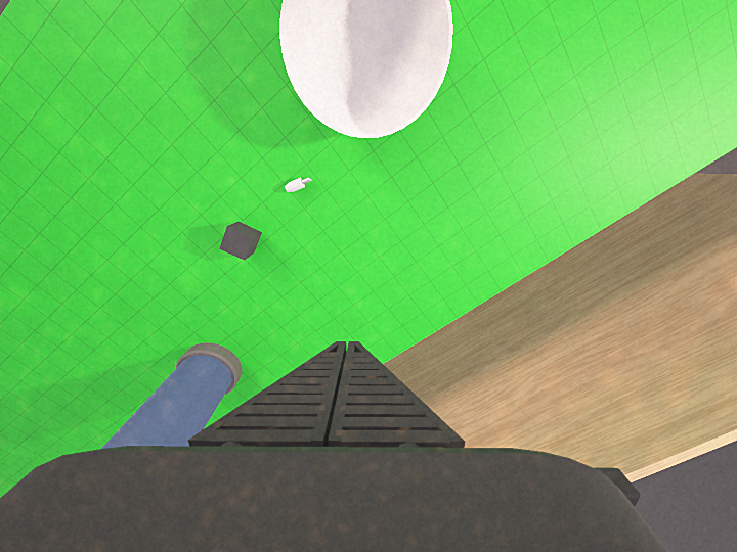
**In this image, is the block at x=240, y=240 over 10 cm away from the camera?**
Yep

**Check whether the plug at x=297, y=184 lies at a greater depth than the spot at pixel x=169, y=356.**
Nope

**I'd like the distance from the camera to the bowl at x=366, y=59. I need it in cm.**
The bowl at x=366, y=59 sits about 27.6 cm away.

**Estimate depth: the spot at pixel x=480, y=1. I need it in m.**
0.263 m.

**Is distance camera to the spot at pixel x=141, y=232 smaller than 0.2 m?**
Nope

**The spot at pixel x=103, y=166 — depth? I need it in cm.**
The camera is 31.3 cm from the spot at pixel x=103, y=166.

